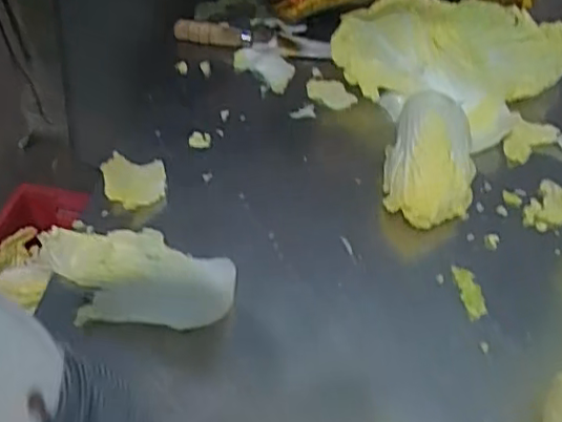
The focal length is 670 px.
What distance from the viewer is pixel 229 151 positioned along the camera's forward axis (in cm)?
73.4

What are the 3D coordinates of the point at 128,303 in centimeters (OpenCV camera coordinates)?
(-13.6, 8.3, 59.6)

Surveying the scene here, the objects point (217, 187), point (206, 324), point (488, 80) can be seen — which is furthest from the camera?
point (488, 80)

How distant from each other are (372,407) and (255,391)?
10.3cm

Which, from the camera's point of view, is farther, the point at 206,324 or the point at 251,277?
the point at 251,277

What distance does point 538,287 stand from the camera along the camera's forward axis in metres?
0.637

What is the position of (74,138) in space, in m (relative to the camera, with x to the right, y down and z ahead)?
(-0.330, -0.116, 1.058)

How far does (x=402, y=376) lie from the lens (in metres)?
0.591

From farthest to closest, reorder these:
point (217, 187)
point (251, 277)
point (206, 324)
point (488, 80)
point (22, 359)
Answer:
1. point (488, 80)
2. point (217, 187)
3. point (251, 277)
4. point (206, 324)
5. point (22, 359)

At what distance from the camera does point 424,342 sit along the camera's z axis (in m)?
0.603

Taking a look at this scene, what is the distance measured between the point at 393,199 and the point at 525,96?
0.780 ft

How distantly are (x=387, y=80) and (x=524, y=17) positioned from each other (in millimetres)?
186

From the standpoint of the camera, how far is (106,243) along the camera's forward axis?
634mm

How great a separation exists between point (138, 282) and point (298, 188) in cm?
19.5

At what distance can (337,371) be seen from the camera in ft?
1.929

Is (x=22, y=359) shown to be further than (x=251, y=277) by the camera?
No

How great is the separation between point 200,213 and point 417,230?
0.217 meters

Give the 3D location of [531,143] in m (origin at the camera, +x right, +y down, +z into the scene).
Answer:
(0.272, -0.074, 0.735)

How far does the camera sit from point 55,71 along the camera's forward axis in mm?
955

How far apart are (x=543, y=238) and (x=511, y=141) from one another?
12.4 centimetres

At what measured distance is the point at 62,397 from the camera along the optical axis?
23.4 cm

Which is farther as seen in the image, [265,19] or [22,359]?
[265,19]

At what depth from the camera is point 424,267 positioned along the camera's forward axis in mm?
644
